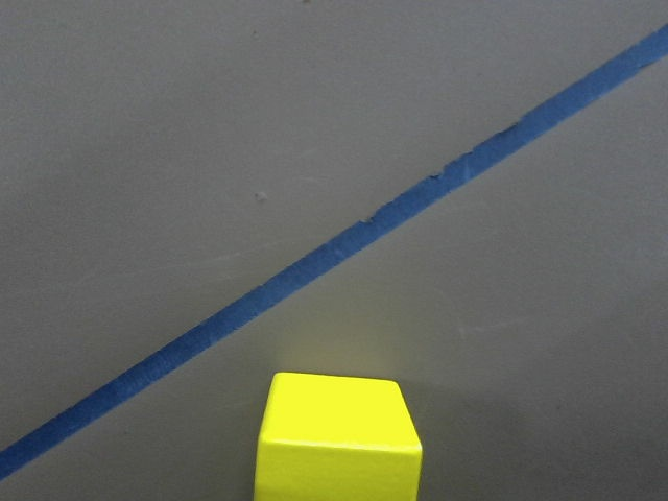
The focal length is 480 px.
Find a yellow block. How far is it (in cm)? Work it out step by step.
Pixel: (339, 440)
Opposite edges: (259, 436), (416, 436)
Size in the image = 416 - 259 = 157 px
Actual size ≈ 4.9 cm
Distance = focal length * actual size / size in the image = 480 * 4.9 / 157 = 15.0 cm
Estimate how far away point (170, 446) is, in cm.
19.5
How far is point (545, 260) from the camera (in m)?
0.190
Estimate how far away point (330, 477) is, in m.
0.146
